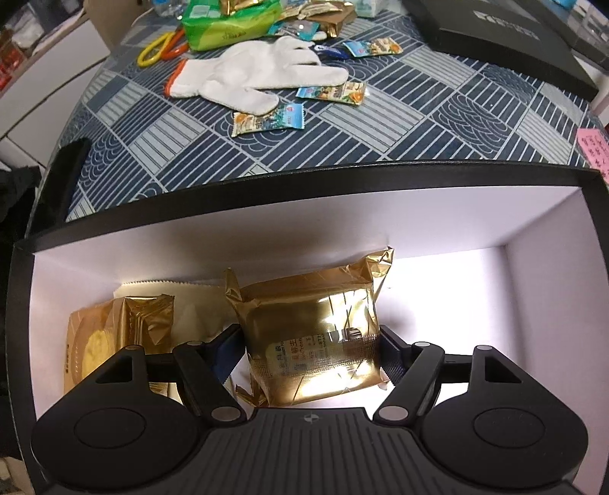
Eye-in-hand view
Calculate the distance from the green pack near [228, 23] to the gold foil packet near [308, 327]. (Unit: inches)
14.1
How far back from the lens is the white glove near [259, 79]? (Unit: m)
0.246
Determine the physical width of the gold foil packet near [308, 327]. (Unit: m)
0.057
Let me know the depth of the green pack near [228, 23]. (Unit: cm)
24.6
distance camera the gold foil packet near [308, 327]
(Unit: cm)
11.7
